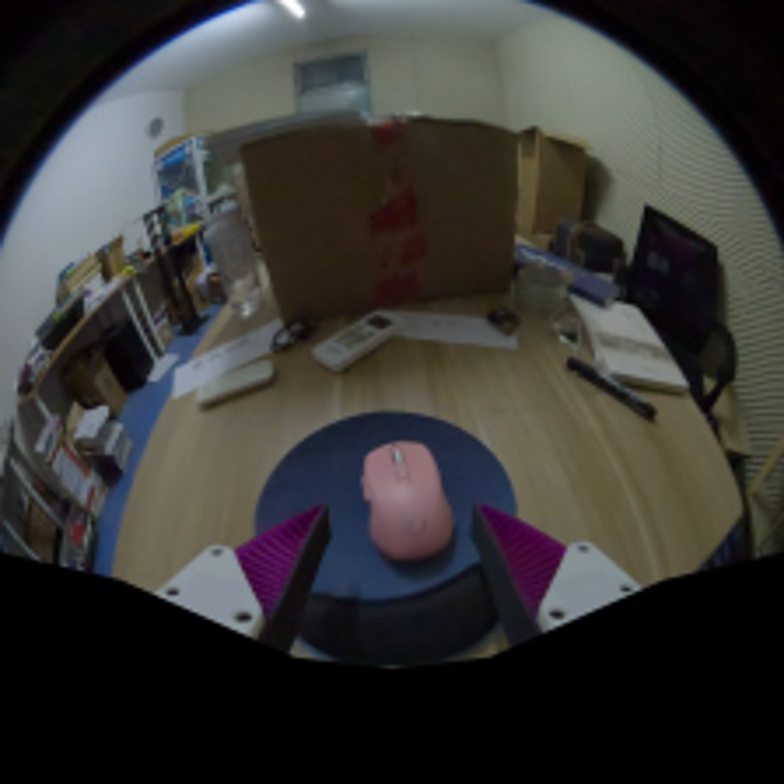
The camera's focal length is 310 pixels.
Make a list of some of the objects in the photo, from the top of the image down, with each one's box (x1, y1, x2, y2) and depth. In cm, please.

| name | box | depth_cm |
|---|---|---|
| cardboard box | [242, 119, 518, 322] | 38.2 |
| cardboard box | [518, 126, 588, 238] | 142.6 |
| clear plastic cup | [203, 206, 262, 318] | 43.6 |
| white notebook | [570, 294, 690, 392] | 37.0 |
| white remote control | [312, 312, 402, 371] | 39.2 |
| white paper sheet | [392, 312, 518, 350] | 44.9 |
| white paper sheet | [172, 318, 284, 399] | 45.9 |
| black cable | [273, 318, 315, 354] | 44.3 |
| black pen | [567, 357, 658, 420] | 30.9 |
| white remote control | [196, 360, 273, 406] | 37.9 |
| dark blue mouse pad | [256, 413, 514, 602] | 28.0 |
| pink computer mouse | [360, 441, 455, 560] | 20.2 |

